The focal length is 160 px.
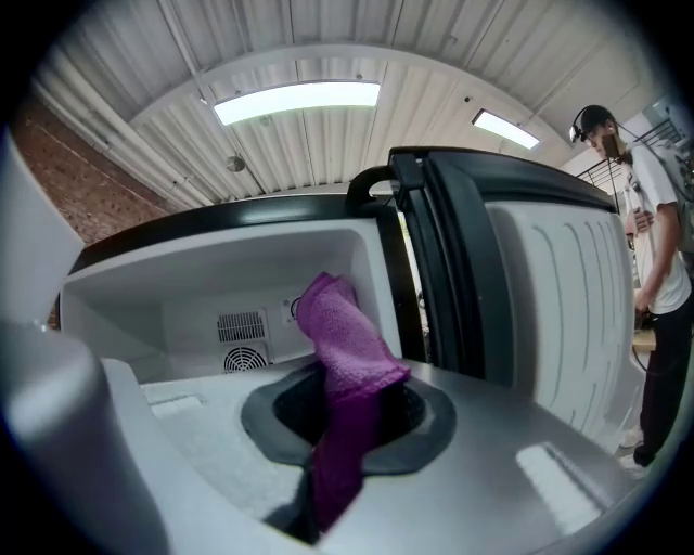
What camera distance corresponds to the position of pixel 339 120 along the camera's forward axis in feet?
4.108

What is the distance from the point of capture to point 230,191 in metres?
1.885

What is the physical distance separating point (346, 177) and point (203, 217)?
2.484 metres

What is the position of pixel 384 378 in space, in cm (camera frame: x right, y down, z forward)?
(1.7, 5.3, 7.3)

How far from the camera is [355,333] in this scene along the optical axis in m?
0.085

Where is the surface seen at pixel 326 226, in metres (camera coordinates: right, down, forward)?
(-0.013, -0.027, 0.089)

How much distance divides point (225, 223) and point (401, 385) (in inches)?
5.05

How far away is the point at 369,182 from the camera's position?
0.085m

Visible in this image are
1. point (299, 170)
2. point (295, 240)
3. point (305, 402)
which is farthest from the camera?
point (299, 170)

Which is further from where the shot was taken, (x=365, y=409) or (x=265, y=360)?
(x=265, y=360)

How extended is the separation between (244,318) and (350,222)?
24.7cm

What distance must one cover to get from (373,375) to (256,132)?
2025mm

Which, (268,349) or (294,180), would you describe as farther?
(294,180)

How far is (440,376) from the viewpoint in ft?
0.224

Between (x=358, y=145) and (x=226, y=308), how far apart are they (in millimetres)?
2083

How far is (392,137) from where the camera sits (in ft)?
4.976

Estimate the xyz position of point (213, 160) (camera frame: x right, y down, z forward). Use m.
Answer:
(-1.540, -1.262, 1.294)

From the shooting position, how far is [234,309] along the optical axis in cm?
23.5

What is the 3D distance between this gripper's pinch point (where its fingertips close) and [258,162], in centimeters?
224.8

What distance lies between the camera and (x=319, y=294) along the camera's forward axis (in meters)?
0.100

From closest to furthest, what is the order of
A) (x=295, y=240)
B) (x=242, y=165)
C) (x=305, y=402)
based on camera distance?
1. (x=305, y=402)
2. (x=295, y=240)
3. (x=242, y=165)

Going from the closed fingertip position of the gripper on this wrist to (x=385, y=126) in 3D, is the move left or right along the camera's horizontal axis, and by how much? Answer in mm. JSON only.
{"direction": "right", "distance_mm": 377}

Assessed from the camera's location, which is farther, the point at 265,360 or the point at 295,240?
the point at 265,360

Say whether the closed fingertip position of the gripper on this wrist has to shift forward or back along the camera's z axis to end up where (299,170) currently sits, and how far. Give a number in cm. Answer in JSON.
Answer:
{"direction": "forward", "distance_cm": 175.0}

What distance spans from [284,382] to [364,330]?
4.9 cm

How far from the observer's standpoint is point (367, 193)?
92 mm

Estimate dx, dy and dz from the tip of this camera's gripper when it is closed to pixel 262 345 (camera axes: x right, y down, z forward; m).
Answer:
(-0.133, 0.063, 0.125)
